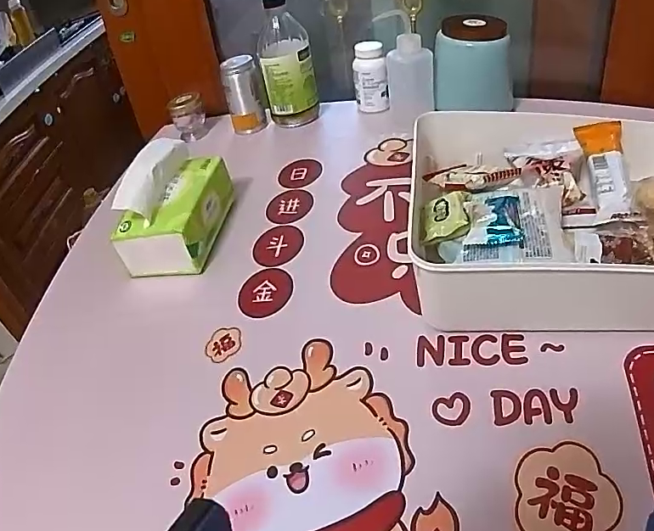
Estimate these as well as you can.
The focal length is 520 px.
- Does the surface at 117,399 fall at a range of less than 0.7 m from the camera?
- yes
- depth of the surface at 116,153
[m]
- approximately 1.826 m
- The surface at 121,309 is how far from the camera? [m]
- approximately 0.539 m
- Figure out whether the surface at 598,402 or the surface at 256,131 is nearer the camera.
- the surface at 598,402
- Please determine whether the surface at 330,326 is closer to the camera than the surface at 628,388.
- no
